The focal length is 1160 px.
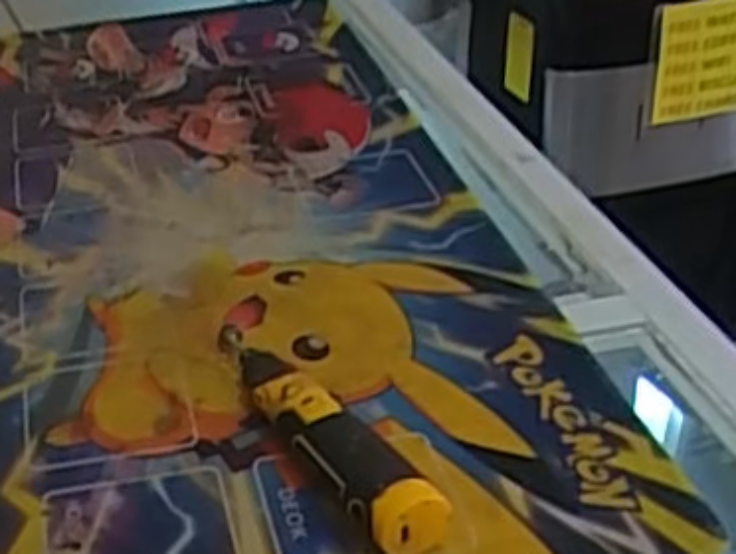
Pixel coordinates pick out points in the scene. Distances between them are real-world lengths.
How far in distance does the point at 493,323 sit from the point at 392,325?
1.96 inches

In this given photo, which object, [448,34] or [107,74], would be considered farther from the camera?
[448,34]

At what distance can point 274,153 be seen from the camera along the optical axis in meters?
0.732

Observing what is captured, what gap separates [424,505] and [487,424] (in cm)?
8.6

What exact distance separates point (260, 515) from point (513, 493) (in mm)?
102

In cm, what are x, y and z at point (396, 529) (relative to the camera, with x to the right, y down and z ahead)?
(1.1, 9.4, 43.3)

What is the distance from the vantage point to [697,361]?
557 mm

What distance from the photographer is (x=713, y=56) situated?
3.835ft

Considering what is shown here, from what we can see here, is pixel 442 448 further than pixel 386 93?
No

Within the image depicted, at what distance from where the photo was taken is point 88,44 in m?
0.872

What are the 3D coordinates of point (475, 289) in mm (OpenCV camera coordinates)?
(54, 7, 607)

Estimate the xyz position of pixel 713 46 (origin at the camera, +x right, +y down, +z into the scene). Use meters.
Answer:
(0.314, -0.210, 1.164)

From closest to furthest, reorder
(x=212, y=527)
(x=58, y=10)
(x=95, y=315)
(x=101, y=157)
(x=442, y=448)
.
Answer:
(x=212, y=527) → (x=442, y=448) → (x=95, y=315) → (x=101, y=157) → (x=58, y=10)

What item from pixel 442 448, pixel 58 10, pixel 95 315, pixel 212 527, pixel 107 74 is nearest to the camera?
pixel 212 527

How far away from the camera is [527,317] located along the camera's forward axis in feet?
1.915

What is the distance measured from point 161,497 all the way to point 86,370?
0.335 feet

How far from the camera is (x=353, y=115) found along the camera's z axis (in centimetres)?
77.2

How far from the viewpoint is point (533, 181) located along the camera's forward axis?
0.728m

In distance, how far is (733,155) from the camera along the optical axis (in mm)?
1246

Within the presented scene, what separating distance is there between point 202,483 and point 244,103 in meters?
0.375

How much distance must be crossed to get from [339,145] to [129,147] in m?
0.133

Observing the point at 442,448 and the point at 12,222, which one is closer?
the point at 442,448

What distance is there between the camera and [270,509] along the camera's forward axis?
470 mm
